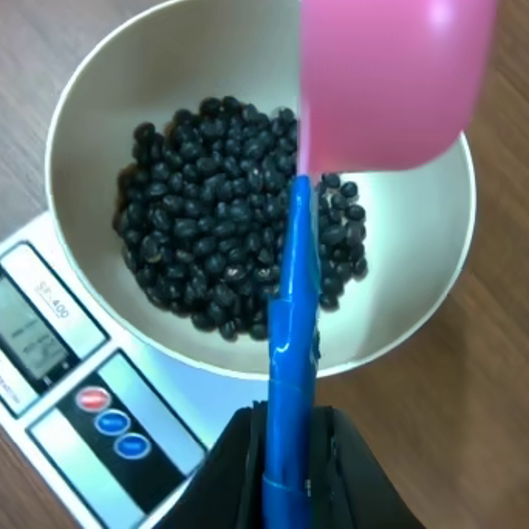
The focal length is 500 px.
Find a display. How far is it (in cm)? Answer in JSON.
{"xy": [39, 350], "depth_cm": 23.6}
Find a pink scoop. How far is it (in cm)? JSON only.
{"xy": [396, 25], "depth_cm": 10.3}
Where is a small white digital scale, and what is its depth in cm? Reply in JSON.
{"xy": [110, 413], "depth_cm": 23.2}
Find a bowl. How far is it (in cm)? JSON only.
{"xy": [211, 44], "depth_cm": 23.3}
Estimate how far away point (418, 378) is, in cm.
28.2
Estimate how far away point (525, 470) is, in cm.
27.6
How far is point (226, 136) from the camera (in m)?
0.249
